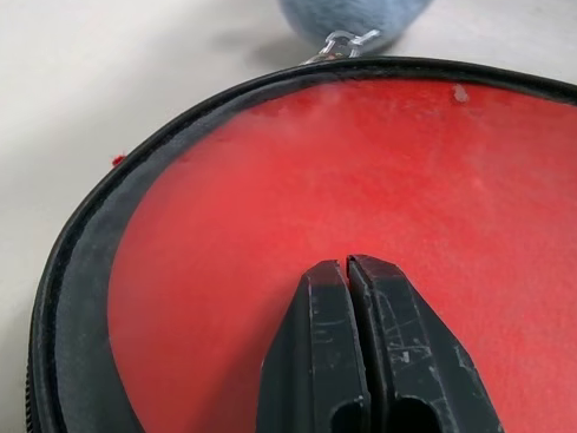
Query: Depth estimate for the spot at (563,215), please. In cm, please.
Result: 12 cm
Query: The spot at (367,31) vs the spot at (310,261): is the first one nearer the camera? (yes/no)
Result: no
Query: Say the depth of the spot at (200,179). In cm, please.
Result: 14 cm
